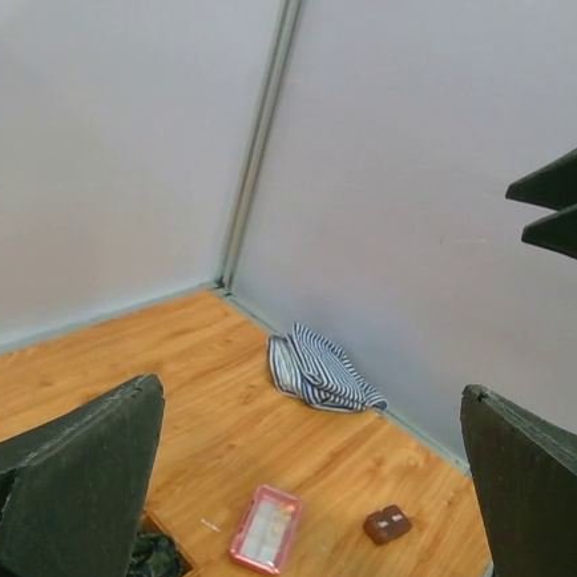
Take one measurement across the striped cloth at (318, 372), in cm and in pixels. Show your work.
Real span ≈ 23.4 cm
Opposite edges: (269, 345), (383, 409)
Span in pixels = sqrt((383 - 269)^2 + (409 - 345)^2) = 131 px
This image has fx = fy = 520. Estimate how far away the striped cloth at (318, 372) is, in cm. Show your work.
Depth = focal length * real span / span in pixels = 520 * 23.4 / 131 = 92.9 cm
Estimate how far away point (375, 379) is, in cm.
101.2
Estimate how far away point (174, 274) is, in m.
1.029
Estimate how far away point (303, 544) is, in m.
0.649
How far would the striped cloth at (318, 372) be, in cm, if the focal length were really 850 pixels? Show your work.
Depth = focal length * real span / span in pixels = 850 * 23.4 / 131 = 151.8 cm
